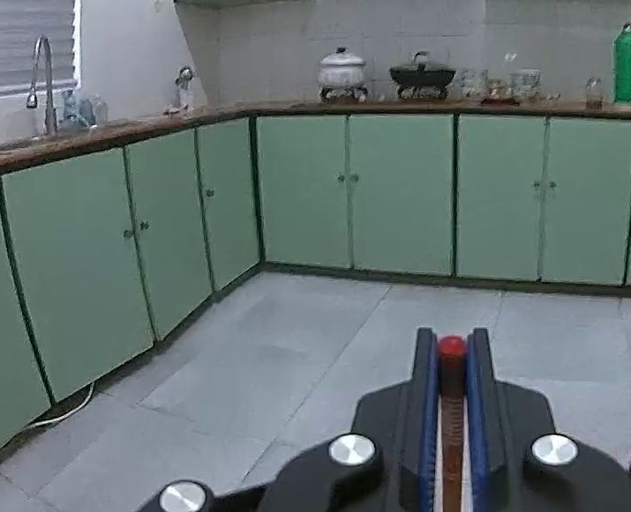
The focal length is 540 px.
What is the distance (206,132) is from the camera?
7.010 ft

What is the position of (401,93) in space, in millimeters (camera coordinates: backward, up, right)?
(-2379, 741, 376)

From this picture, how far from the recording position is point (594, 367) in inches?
60.35

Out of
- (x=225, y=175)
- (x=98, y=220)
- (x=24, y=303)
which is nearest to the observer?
(x=24, y=303)

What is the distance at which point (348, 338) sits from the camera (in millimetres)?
1937

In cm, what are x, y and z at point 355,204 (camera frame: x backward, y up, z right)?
(-235.1, 22.6, 17.2)

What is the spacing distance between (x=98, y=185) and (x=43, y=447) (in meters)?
0.796

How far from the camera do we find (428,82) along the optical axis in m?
2.246

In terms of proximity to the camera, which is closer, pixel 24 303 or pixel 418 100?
pixel 24 303

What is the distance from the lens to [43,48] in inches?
66.61

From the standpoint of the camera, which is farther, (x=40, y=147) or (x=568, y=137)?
(x=568, y=137)

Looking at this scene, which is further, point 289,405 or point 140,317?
point 140,317

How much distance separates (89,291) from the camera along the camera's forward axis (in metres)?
1.600

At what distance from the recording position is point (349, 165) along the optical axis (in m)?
2.302

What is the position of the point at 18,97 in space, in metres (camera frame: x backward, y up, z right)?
(-1.775, 0.551, -1.161)

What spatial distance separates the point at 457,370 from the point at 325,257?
7.848 feet

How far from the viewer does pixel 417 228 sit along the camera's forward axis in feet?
7.431

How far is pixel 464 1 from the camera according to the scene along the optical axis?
2.346 m

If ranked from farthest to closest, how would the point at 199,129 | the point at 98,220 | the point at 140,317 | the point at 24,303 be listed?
the point at 199,129, the point at 140,317, the point at 98,220, the point at 24,303

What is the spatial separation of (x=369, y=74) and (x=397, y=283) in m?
1.091

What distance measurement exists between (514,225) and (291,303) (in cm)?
97.3

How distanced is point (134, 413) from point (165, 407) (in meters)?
0.101

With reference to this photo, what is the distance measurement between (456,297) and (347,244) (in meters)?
0.553
